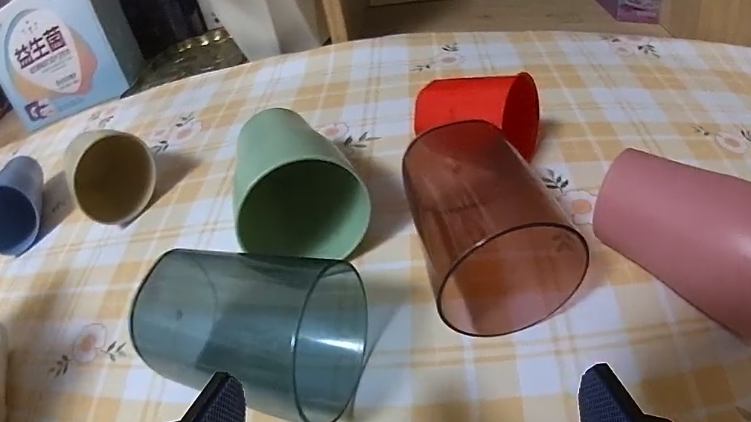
Query: To get the beige cup at column 107, row 167 out of the picture by the shortest sideways route, do I slide it left or right?
Result: left
Query: From the camera's viewpoint, should the green cup at column 301, row 201 be moved left or right to close the sideways gap to the brown cup at column 504, row 254?
Result: right
Query: To push the brown cup at column 504, row 254 aside, should the gripper travel along the right or left part of the frame?
Result: right
Query: If the beige cup at column 107, row 167 and the green cup at column 301, row 201 are sorted by x with reverse=False, which ends up last, the green cup at column 301, row 201 or the beige cup at column 107, row 167?
Result: the green cup
Query: A caption banner slides in from one edge of the photo. From which edge, bottom or top, must it come to cover the brown cup at column 504, row 254 before the beige cup at column 107, row 167?
Result: bottom
